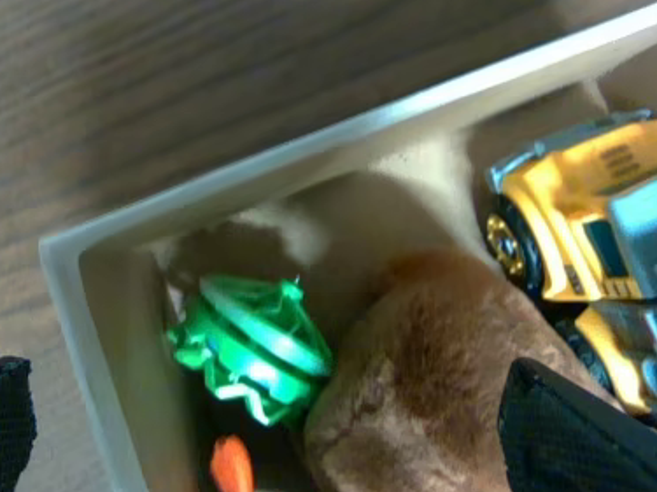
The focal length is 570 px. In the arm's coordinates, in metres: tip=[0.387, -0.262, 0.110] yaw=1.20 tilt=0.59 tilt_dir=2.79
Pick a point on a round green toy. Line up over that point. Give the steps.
Round green toy: pixel (247, 338)
Where the gripper would land: (257, 340)
Error right in the picture ≈ -0.004 m
Error up in the picture ≈ 0.001 m
Picture right, in the arm's axes = (cos(yaw), sin(yaw)) = (cos(1.20), sin(1.20)) = (0.362, 0.932)
Picture up, in the arm's axes = (-sin(yaw), cos(yaw)) = (-0.932, 0.362)
Move = error right * picture right + error up * picture up = -0.004 * (0.362, 0.932) + 0.001 * (-0.932, 0.362) = (-0.002, -0.003) m
New position = tip + move = (0.387, -0.262) + (-0.002, -0.003) = (0.385, -0.265) m
Distance to move = sqrt((-0.002)^2 + (-0.003)^2) = 0.004 m
Lined up before the move (within 0.02 m)? 0.004 < 0.02, so yes
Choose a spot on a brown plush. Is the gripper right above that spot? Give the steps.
Brown plush: pixel (400, 426)
Where the gripper would land: (257, 340)
Error right in the picture ≈ 0.034 m
Error up in the picture ≈ -0.016 m
Picture right, in the arm's axes = (cos(yaw), sin(yaw)) = (cos(1.20), sin(1.20)) = (0.362, 0.932)
Picture up, in the arm's axes = (-sin(yaw), cos(yaw)) = (-0.932, 0.362)
Move = error right * picture right + error up * picture up = 0.034 * (0.362, 0.932) + (-0.016) * (-0.932, 0.362) = (0.027, 0.026) m
New position = tip + move = (0.387, -0.262) + (0.027, 0.026) = (0.414, -0.236) m
Distance to move = sqrt(0.027^2 + 0.026^2) = 0.037 m
Lined up (within 0.02 m)? 0.037 >= 0.02, so no
